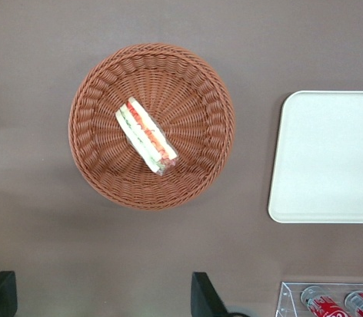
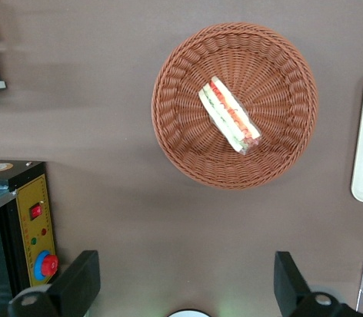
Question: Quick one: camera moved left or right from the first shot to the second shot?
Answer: Left

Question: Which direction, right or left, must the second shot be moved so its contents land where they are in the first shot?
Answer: Left

